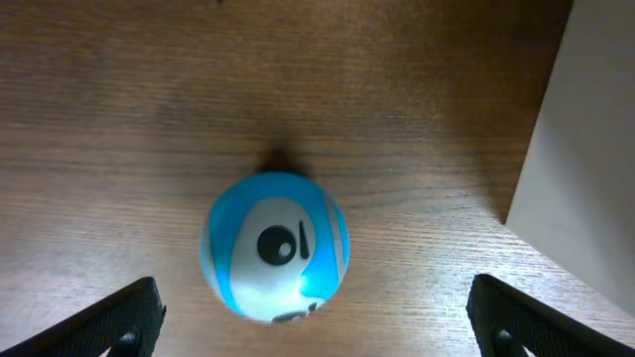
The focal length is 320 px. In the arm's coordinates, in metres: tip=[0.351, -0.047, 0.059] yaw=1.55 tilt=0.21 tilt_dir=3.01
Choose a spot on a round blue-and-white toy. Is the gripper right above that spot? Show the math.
Round blue-and-white toy: at (274, 239)
Spot straight below the gripper: (315, 267)
Offset right in the picture: about -0.014 m
Offset up in the picture: about 0.010 m
Picture right, in the arm's axes = (cos(yaw), sin(yaw)) = (cos(1.55), sin(1.55)) = (0.021, 1.000)
Picture up, in the arm's axes = (-sin(yaw), cos(yaw)) = (-1.000, 0.021)
Move = offset right * picture right + offset up * picture up = -0.014 * (0.021, 1.000) + 0.010 * (-1.000, 0.021) = (-0.010, -0.014) m
Target = tip + move = (0.351, -0.047) + (-0.010, -0.014) = (0.341, -0.061) m
Length of the move = sqrt((-0.010)^2 + (-0.014)^2) = 0.017 m
Lined up (within 0.02 m)? 0.017 < 0.02, so yes
